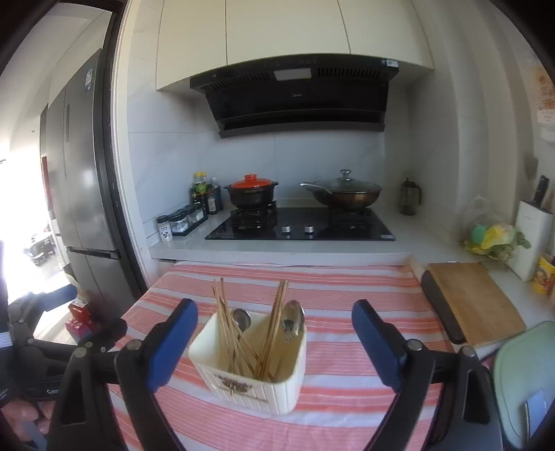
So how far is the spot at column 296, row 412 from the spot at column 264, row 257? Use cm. around 50.8 centimetres
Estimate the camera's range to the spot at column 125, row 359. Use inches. around 2.5 inches
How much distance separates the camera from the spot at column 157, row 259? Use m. around 0.842 metres
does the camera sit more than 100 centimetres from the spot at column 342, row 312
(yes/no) no
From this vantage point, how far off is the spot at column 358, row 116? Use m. around 0.865 metres
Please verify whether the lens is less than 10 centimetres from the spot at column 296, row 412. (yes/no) no
